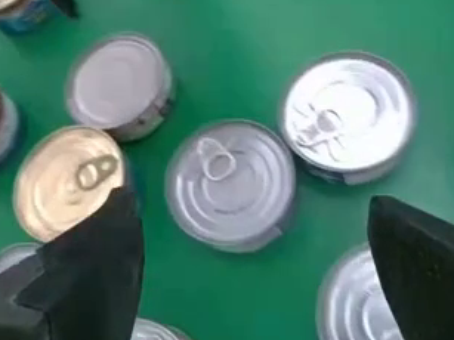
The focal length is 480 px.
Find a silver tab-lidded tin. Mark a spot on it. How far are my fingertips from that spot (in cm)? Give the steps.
Where the fingertips would meet: pixel (261, 213), depth: about 10.9 cm
Silver tab-lidded tin: pixel (229, 182), depth: about 31.6 cm
Ahead = object depth - fingertip depth = 31.6 - 10.9 = 20.7 cm
Right of the fingertips: about 0.0 cm
Down from the fingertips: about 1.5 cm
Straight-line distance = sqrt(ahead^2 + right^2 + down^2) = sqrt(20.7^2 + 0.0^2 + 1.5^2) = 20.8 cm
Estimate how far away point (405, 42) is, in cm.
35.3
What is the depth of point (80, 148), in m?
0.35
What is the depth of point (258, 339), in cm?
29.9
